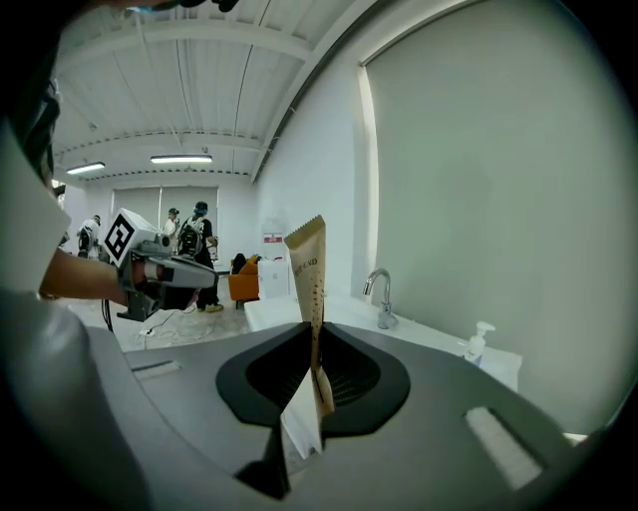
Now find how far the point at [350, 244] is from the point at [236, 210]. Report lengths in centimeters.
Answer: approximately 421.3 centimeters
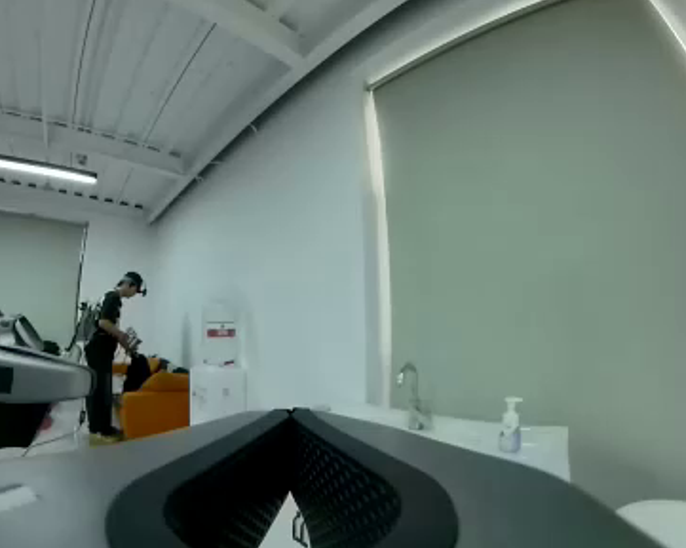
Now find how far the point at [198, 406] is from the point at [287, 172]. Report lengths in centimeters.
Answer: approximately 164.7 centimeters
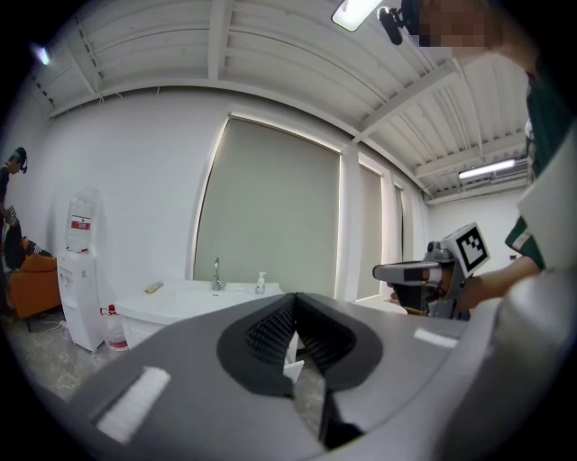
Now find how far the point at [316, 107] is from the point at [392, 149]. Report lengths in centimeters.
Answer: approximately 149.5 centimeters
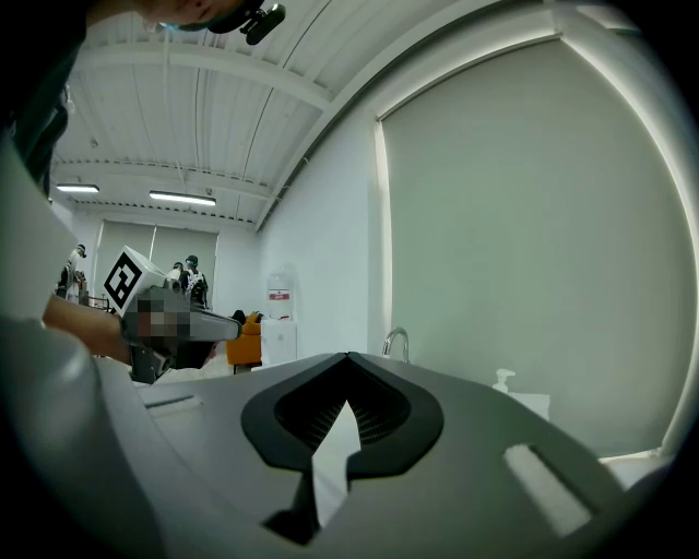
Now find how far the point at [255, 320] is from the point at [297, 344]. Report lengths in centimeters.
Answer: approximately 187.9 centimeters
